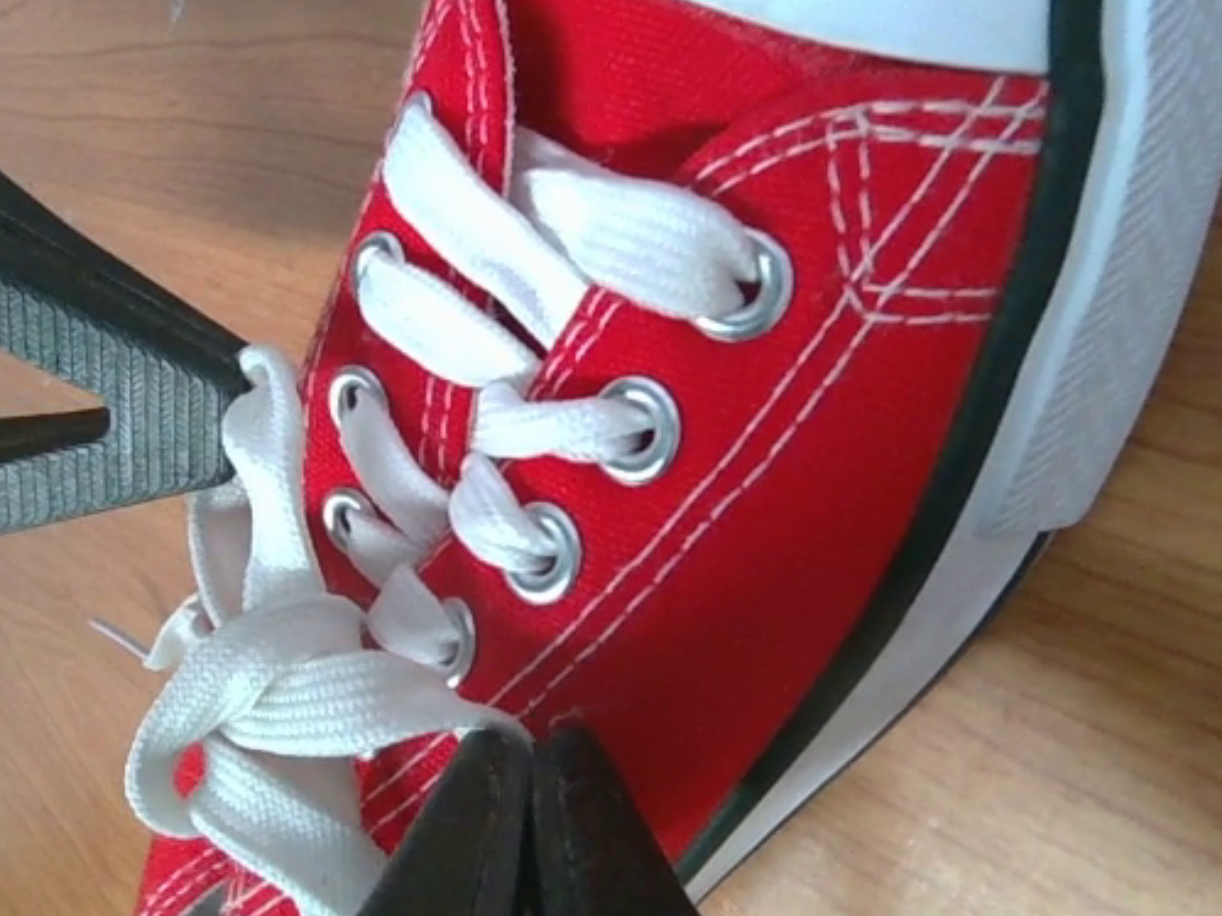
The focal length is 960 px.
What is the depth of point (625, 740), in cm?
9.4
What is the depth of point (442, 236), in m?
0.10
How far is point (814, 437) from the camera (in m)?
0.08
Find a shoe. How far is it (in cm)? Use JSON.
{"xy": [757, 297], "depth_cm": 8.4}
